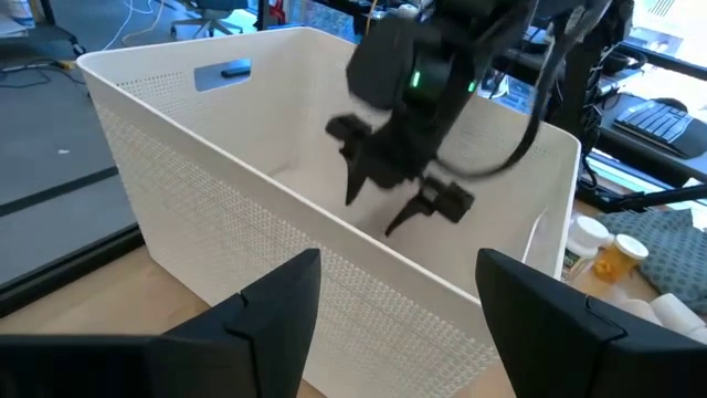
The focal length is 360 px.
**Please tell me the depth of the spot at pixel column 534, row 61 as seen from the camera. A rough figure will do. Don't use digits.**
one hundred centimetres

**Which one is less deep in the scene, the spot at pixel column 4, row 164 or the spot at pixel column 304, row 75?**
the spot at pixel column 304, row 75

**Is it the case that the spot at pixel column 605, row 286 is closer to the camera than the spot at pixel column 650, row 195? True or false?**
true

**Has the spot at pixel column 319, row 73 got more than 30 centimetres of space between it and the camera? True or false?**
true

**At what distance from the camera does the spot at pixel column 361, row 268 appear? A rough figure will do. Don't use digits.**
twenty centimetres

